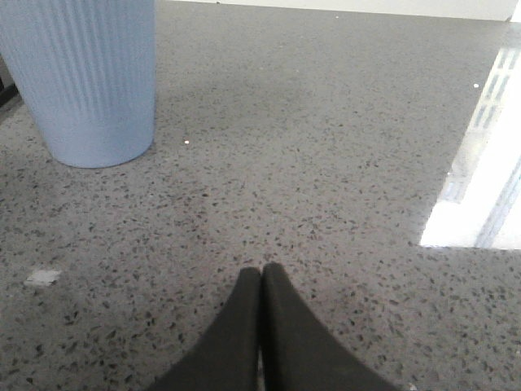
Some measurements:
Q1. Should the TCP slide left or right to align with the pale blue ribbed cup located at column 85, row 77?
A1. left

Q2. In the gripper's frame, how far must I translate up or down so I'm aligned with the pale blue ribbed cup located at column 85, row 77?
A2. up 2.1 inches

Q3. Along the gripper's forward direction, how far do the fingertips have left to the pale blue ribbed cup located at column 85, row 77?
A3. approx. 3.3 inches

